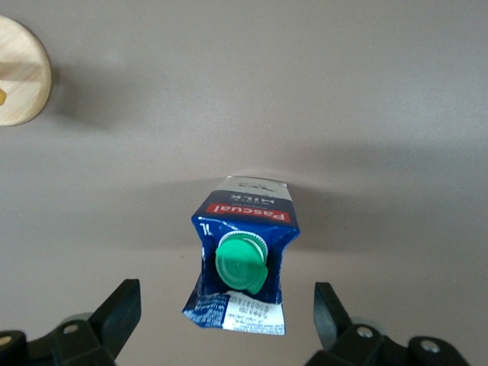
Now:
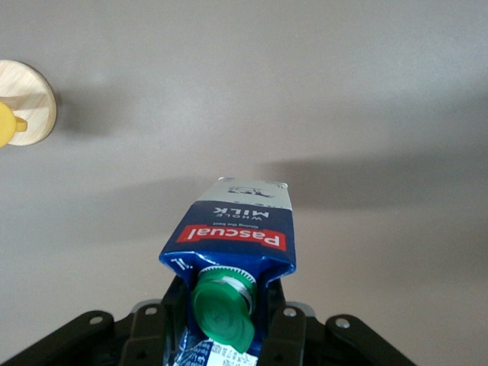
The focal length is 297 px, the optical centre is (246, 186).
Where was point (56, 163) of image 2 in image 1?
[37, 154]
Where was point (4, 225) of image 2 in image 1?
out of view
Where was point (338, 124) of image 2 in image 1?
[400, 162]
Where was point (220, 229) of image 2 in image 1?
moved
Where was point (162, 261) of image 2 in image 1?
moved
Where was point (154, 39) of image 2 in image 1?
[192, 21]
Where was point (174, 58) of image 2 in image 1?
[212, 48]
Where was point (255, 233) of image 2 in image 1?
moved
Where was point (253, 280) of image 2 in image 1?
moved
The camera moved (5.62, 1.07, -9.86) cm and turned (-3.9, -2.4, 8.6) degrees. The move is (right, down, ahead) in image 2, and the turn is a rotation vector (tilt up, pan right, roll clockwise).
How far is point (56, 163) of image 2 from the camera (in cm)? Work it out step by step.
Same point in image 1: (37, 154)
Lens distortion: small
Corrected for the turn = (37, 154) rotated by (3.9, 2.4, -8.6) degrees = (50, 165)
Parallax in x = 50 − 56 = -6 px, too small to triangulate
Estimated depth ≈ 49.6 cm
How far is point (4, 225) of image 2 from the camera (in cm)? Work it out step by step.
Same point in image 1: out of view, so can't triangulate
Estimated depth ≈ 53.3 cm
